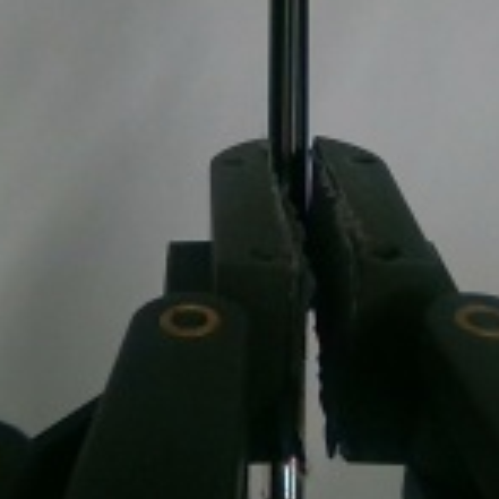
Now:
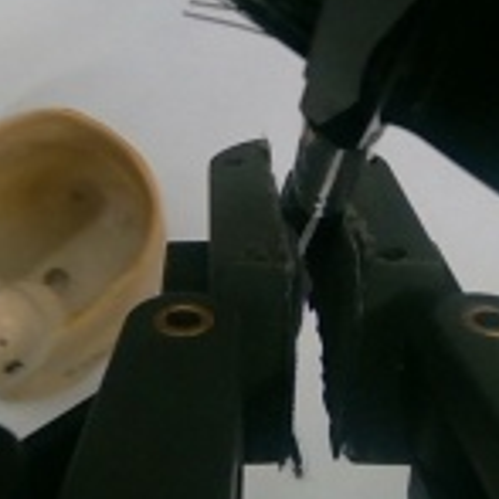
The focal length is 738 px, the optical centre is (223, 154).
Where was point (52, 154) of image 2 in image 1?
out of view
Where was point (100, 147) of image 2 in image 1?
out of view
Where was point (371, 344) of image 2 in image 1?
on the gripper
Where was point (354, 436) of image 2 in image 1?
on the gripper
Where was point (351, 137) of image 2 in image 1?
on the gripper
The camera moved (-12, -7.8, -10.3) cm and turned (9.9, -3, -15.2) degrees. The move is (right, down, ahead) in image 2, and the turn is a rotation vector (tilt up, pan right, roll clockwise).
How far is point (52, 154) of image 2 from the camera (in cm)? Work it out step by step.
In image 1: out of view, so can't triangulate
Depth by eye: about 23.9 cm
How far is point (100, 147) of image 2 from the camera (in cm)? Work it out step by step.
In image 1: out of view, so can't triangulate
Depth by eye: about 22.9 cm
